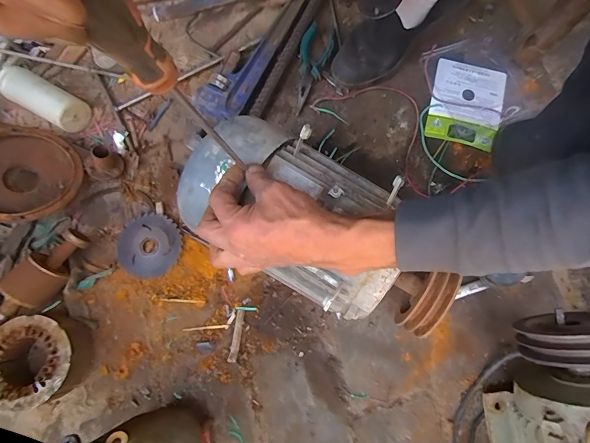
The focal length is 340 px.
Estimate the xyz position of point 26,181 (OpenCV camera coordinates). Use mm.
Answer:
(-415, -62, 580)

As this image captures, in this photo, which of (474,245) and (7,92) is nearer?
(474,245)

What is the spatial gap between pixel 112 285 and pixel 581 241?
1.928 feet

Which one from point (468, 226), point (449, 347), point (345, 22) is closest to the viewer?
point (468, 226)

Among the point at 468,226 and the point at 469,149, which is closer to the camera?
the point at 468,226

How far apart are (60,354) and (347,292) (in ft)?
1.32

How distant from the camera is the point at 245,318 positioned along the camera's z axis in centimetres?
51.9

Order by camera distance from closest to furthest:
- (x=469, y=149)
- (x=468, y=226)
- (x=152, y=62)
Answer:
(x=152, y=62)
(x=468, y=226)
(x=469, y=149)

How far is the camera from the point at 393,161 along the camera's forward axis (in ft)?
1.81

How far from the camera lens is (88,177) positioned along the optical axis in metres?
0.58

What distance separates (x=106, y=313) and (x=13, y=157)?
0.887ft

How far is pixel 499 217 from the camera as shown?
0.749ft

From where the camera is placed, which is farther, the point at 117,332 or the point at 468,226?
the point at 117,332

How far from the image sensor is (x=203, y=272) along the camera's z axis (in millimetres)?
536

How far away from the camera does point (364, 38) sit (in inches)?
21.88

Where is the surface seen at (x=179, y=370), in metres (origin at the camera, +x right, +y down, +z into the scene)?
(-0.165, 0.216, 0.514)

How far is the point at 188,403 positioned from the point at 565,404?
47.4cm

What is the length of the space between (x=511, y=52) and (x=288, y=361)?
63.6cm

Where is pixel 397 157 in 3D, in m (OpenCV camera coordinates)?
(0.174, -0.107, 0.553)

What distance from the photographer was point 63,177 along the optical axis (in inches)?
22.07

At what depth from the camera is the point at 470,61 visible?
0.57 m

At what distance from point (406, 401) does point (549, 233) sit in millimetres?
370

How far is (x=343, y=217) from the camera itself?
288 mm
